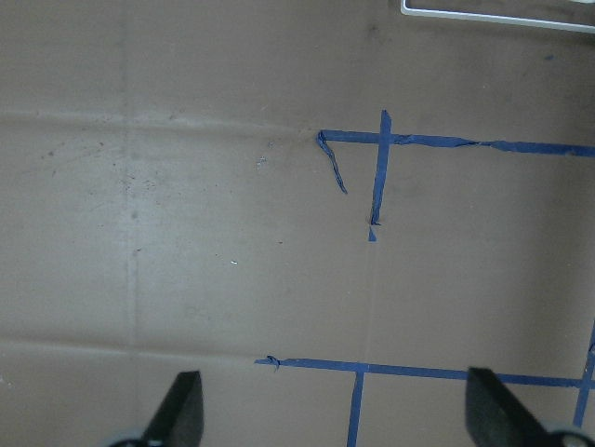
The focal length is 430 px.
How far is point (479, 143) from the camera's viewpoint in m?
0.41

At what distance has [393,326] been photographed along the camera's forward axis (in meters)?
0.45

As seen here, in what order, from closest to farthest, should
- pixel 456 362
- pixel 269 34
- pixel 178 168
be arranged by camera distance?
1. pixel 269 34
2. pixel 178 168
3. pixel 456 362

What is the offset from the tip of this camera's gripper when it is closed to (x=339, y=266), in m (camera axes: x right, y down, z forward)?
(0.030, -0.013, 0.284)

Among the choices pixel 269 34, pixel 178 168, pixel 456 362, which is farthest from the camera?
pixel 456 362

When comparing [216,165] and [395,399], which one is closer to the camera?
[216,165]

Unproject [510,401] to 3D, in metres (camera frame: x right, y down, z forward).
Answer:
(0.059, 0.050, 0.120)

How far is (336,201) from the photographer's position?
0.43 metres

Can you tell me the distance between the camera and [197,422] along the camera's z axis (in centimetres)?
14.0

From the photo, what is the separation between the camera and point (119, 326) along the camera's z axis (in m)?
0.47

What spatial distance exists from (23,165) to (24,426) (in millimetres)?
301

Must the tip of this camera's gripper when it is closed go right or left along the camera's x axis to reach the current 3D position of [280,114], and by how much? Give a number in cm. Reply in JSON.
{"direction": "left", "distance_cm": 3.0}

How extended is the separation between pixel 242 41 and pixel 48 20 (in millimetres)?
186

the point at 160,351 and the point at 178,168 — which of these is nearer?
the point at 178,168

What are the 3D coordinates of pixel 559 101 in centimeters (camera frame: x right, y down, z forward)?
(24.4, -11.4, 40.5)

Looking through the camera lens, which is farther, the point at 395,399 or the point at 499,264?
the point at 395,399

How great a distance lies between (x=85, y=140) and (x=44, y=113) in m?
0.05

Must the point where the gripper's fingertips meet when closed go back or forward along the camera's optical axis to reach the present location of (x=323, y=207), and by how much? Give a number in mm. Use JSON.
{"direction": "forward", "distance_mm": 273}

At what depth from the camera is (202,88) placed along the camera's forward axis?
0.41 m

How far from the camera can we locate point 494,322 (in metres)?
0.45

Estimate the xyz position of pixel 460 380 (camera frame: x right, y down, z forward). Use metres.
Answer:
(0.173, 0.168, 0.463)

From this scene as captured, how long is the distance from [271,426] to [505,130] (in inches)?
15.49

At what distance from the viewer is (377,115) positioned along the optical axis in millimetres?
414

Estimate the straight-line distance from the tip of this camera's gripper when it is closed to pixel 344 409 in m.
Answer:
0.35

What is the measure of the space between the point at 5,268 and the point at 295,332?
0.32 metres

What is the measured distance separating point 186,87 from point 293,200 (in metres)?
0.15

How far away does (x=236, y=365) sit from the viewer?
0.47m
